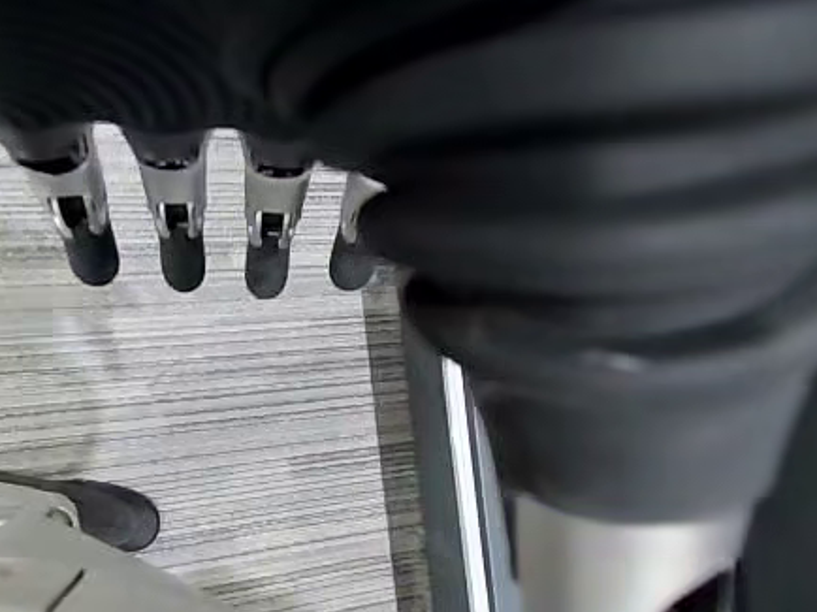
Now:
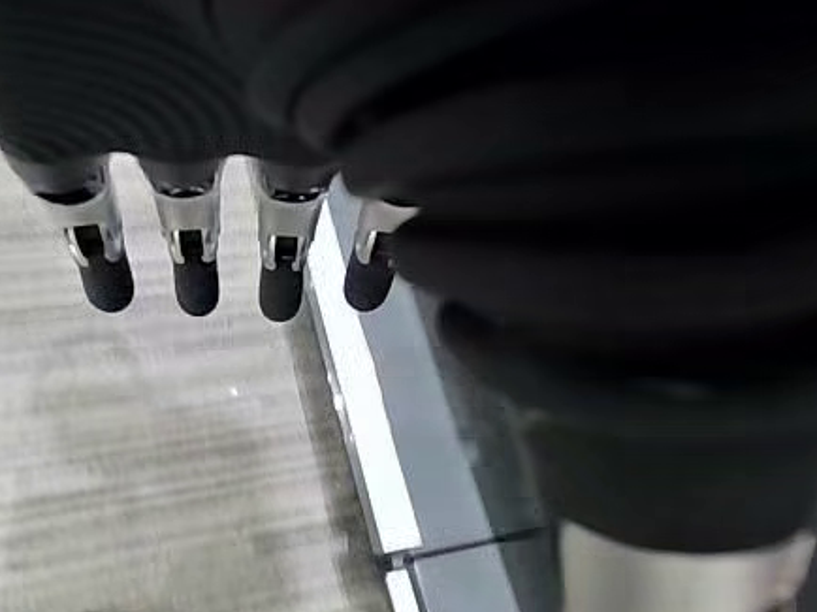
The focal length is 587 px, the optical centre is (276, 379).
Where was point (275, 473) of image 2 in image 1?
hidden
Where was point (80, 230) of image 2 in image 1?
on the gripper
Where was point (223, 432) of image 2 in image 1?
hidden
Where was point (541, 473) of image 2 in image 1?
on the gripper
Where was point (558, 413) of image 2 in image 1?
on the gripper
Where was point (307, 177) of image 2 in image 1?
on the gripper
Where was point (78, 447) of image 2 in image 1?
hidden
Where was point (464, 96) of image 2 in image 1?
on the gripper
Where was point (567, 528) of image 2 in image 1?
on the gripper
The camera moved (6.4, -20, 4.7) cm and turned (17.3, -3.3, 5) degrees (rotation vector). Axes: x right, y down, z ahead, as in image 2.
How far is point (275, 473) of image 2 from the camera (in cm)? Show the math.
Same point in image 1: hidden, so can't triangulate
Depth by eye ≈ 63.8 cm
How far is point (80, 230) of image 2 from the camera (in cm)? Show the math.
Same point in image 1: it moves with the camera, so can't triangulate
Depth by eye ≈ 13.8 cm
